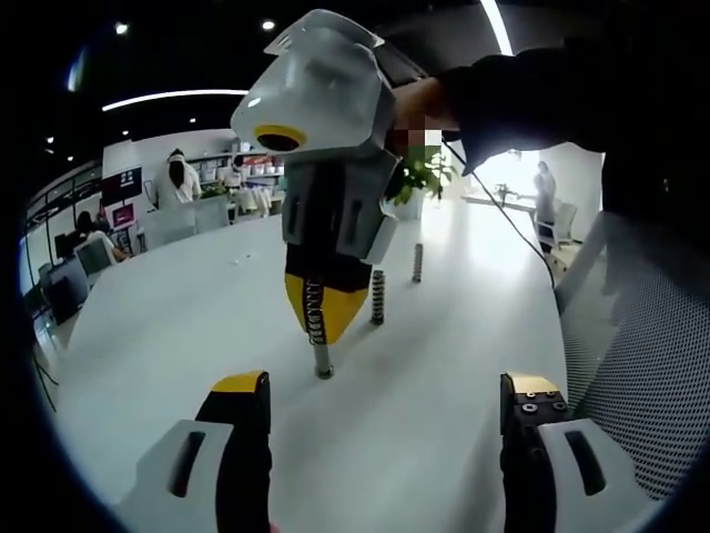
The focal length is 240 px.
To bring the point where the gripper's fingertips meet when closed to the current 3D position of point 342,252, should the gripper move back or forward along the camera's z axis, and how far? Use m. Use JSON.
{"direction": "forward", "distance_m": 0.023}

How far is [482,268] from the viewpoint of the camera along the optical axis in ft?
1.37

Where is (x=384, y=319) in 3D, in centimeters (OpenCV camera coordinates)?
(1.1, 5.2, 26.4)

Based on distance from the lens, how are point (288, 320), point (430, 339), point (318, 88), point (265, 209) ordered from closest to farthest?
1. point (318, 88)
2. point (430, 339)
3. point (288, 320)
4. point (265, 209)

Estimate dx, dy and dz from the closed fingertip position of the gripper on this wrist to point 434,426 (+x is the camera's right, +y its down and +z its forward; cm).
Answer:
(3.7, 4.7, 1.6)

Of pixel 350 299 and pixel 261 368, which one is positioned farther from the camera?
pixel 261 368

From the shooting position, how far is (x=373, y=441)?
0.403ft

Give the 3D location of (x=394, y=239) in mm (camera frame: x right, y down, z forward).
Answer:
(52, -90, 611)

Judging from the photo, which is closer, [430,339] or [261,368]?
[261,368]

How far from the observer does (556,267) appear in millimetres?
2298

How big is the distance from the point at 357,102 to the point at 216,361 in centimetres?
23.7

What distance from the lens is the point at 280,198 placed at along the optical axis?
2624mm

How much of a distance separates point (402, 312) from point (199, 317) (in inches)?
10.67

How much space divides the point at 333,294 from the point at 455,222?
0.84 m

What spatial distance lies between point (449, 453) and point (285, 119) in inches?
7.85

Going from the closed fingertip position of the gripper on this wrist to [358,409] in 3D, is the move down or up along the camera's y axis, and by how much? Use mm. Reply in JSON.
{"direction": "down", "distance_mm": 40}

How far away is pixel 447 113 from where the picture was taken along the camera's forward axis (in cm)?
14.7

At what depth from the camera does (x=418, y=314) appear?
27.2cm

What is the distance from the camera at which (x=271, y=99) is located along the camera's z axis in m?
0.07

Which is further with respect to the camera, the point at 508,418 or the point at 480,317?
the point at 480,317

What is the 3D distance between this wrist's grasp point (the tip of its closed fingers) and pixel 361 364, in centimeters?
8.3

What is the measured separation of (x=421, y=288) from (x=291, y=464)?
0.28 m

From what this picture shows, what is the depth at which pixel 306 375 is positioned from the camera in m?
0.18

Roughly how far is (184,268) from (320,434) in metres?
0.53

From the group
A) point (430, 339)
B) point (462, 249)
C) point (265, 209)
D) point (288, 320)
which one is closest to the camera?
point (430, 339)

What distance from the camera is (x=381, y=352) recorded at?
21.0cm

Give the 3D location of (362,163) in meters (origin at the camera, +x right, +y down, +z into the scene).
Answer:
(-0.007, -0.063, 0.125)
